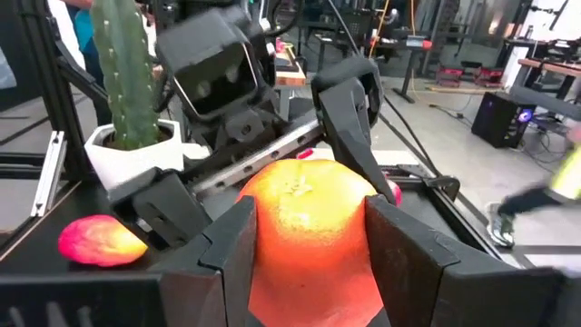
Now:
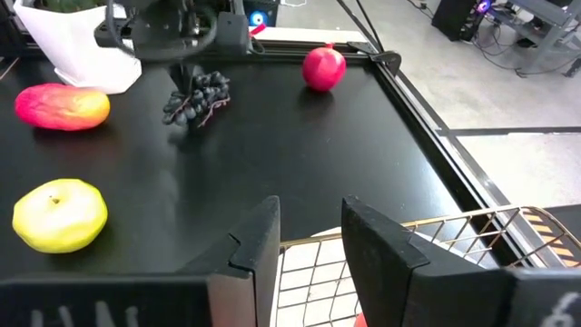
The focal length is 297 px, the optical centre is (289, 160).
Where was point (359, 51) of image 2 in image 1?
[411, 174]
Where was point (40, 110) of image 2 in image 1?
[80, 245]
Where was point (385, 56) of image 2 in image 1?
[441, 181]
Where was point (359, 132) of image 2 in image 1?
hidden
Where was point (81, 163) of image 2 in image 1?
hidden
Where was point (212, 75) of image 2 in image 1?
hidden
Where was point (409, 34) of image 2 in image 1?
[450, 142]
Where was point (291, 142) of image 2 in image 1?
hidden
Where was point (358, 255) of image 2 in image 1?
on the gripper
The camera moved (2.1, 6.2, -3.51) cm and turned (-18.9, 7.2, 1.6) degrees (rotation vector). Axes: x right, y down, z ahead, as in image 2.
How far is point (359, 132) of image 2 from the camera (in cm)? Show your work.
Match in image 1: hidden, so can't triangulate
Estimated depth ≈ 51.5 cm
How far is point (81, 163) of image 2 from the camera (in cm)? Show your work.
Match in image 1: hidden, so can't triangulate
Estimated depth ≈ 39.1 cm
